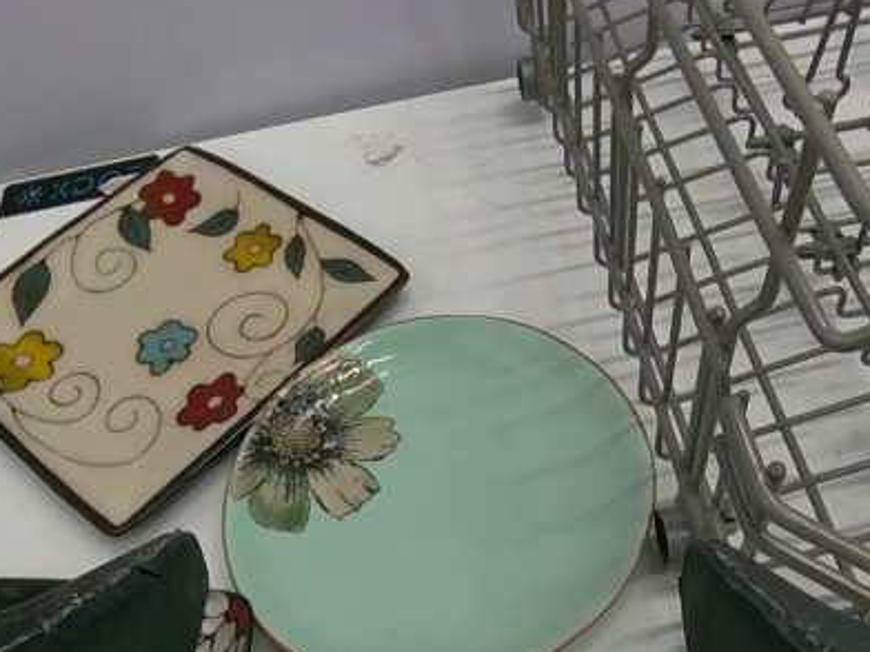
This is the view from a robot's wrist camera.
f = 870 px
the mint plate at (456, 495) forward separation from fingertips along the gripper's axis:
6.5 in
